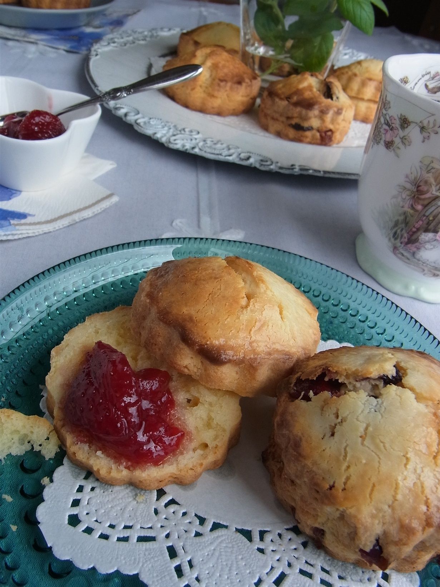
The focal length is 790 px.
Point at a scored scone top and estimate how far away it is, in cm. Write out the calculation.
Position in the image: (225, 321)
Edge pixels: (134, 300), (317, 344)
Apparent size = sqrt((317 - 134)^2 + (344 - 300)^2) = 188 px
Actual size: about 6.4 cm
Depth = focal length * actual size / apparent size = 790 * 6.4 / 188 = 26.9 cm
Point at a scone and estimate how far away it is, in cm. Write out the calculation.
Position in the image: (130, 417)
Edge pixels: (51, 354), (220, 465)
Apparent size = sqrt((220 - 51)^2 + (465 - 354)^2) = 202 px
Actual size: about 6.7 cm
Depth = focal length * actual size / apparent size = 790 * 6.7 / 202 = 26.2 cm
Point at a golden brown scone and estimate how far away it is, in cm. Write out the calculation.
Position in the image: (190, 410)
Edge pixels: (53, 350), (222, 463)
Apparent size = sqrt((222 - 53)^2 + (463 - 350)^2) = 203 px
Actual size: about 6.9 cm
Depth = focal length * actual size / apparent size = 790 * 6.9 / 203 = 26.9 cm
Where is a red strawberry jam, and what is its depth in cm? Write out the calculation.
Position in the image: (124, 407)
Edge pixels: (83, 364), (169, 453)
Apparent size = sqrt((169 - 83)^2 + (453 - 364)^2) = 124 px
Actual size: about 4.0 cm
Depth = focal length * actual size / apparent size = 790 * 4.0 / 124 = 25.5 cm
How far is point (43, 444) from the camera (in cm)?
25.3
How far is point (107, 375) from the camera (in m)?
0.26
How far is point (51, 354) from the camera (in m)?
0.28
